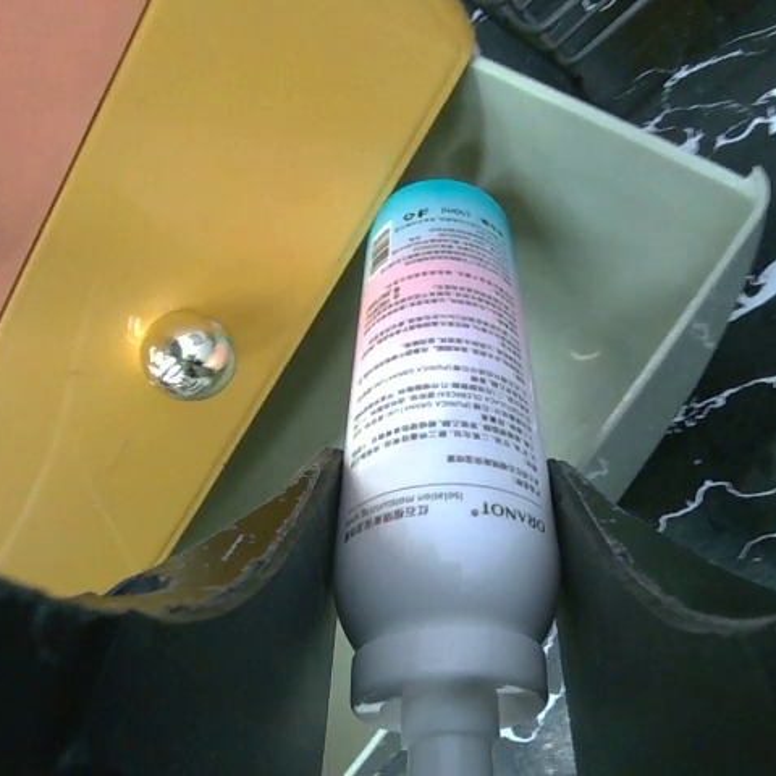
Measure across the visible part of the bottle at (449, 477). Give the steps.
Physical size ~ 4.0 cm
Edges: (345, 477), (547, 477)
Size in the image = 547 - 345 = 202 px
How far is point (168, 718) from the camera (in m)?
0.061
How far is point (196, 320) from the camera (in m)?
0.156
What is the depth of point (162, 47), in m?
0.119
